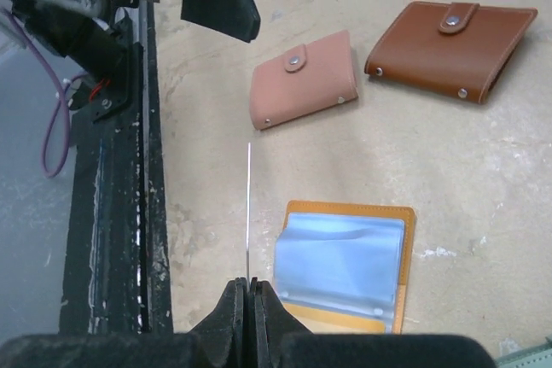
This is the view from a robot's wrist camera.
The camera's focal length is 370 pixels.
Operator: How distant is the brown wallet located at <444, 50> from the pink wallet located at <303, 81> in m? Return JSON.
Robot: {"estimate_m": 0.120}
Operator: Width of the pink wallet located at <303, 81> please. (Unit: m) Return JSON.
Robot: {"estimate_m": 0.103}
Operator: Tell me: the brown wallet located at <444, 50> or the pink wallet located at <303, 81>, which is nearer the camera? Return JSON.
Robot: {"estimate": "brown wallet"}
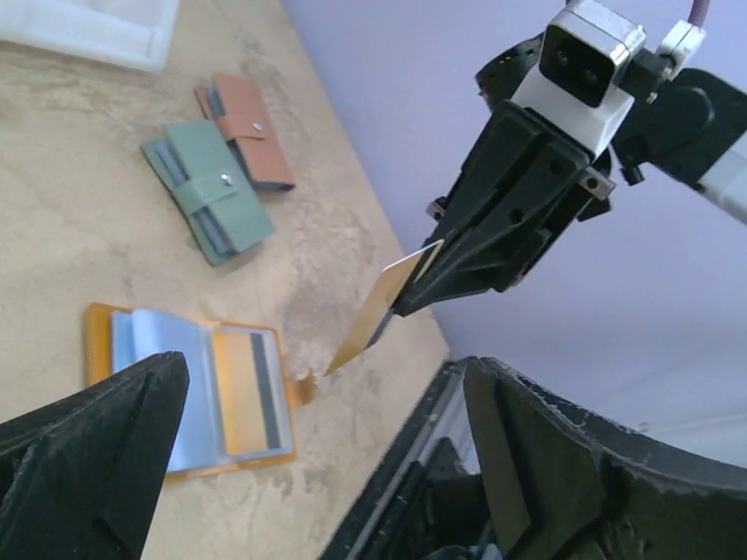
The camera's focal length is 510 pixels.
Operator: How distant is the credit card located at <375, 315> from the brown wallet located at <231, 99> in m? Return JSON.
Robot: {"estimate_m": 0.273}
Operator: Tell me: the brown wallet located at <231, 99> or the card holder located at <189, 158>, which is nearer the camera? Return JSON.
Robot: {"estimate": "card holder"}
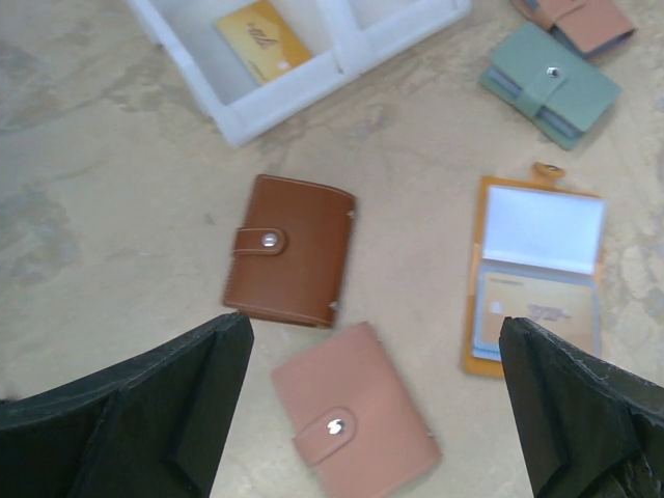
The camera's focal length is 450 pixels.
Operator: How distant is the orange-yellow credit card located at <257, 33> from the green wallet located at <538, 77> in m? Return JSON.
Robot: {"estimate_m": 0.252}
Operator: Tell me: the pink wallet located at <364, 443> or the card holder located at <535, 269>, which is nearer the camera? Return JSON.
Robot: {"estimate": "pink wallet"}
